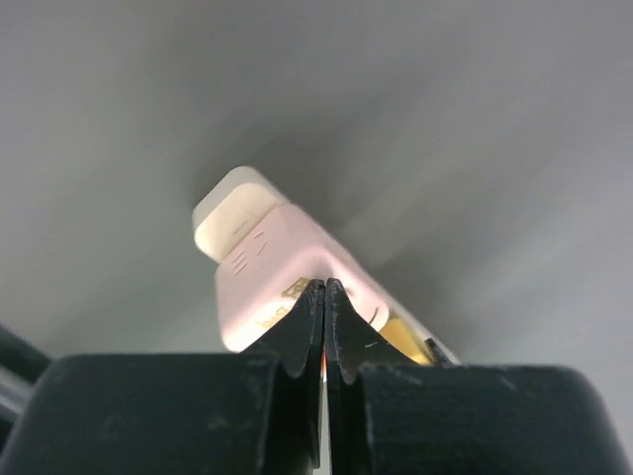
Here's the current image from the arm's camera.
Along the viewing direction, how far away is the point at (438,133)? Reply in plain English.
Approximately 22.8 centimetres.
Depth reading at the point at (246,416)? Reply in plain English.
The camera is 3.1 centimetres from the point at (246,416).
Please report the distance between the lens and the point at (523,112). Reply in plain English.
It's 23.6 centimetres away.
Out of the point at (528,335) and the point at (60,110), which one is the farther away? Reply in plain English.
The point at (528,335) is the more distant one.
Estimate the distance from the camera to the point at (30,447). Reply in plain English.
Looks like 3.0 centimetres.
